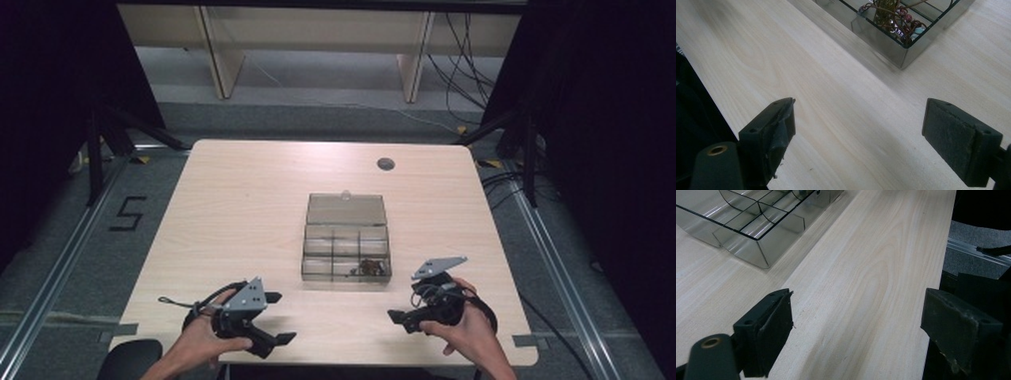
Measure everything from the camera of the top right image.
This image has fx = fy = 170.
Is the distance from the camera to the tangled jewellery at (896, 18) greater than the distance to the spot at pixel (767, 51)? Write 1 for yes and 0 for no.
0
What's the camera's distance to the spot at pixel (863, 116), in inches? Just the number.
6.2
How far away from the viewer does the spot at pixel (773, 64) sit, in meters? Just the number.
0.190
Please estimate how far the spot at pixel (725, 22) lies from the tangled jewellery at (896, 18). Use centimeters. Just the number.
21.3
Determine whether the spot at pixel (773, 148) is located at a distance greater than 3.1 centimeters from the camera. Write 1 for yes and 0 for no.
1
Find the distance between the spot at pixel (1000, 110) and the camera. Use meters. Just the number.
0.143
